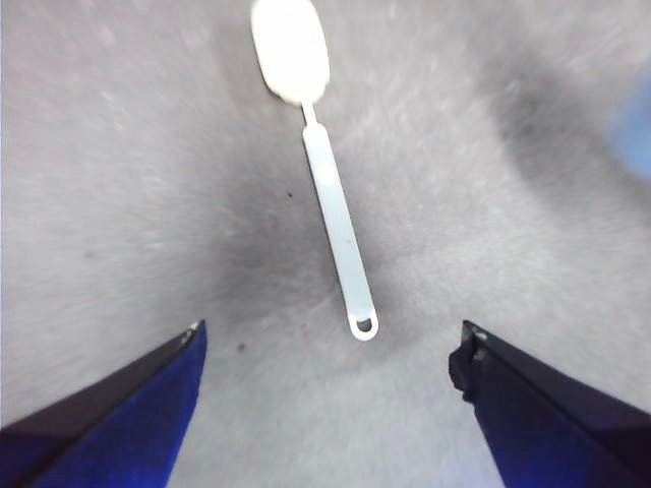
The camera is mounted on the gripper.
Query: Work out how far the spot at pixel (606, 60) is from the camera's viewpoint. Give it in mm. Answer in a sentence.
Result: I'd say 445 mm.
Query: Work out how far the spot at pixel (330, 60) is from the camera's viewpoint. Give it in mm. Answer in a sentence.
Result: I'd say 409 mm.
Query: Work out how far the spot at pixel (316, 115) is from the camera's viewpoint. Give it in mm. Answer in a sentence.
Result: I'd say 385 mm.
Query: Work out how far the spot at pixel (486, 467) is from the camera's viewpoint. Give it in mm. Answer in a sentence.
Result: I'd say 85 mm.
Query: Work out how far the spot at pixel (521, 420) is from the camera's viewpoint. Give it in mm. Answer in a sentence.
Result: I'd say 83 mm.
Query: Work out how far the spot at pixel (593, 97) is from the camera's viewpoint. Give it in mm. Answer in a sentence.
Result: I'd say 425 mm.
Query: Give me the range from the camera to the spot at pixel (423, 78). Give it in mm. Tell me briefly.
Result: Maybe 411 mm.
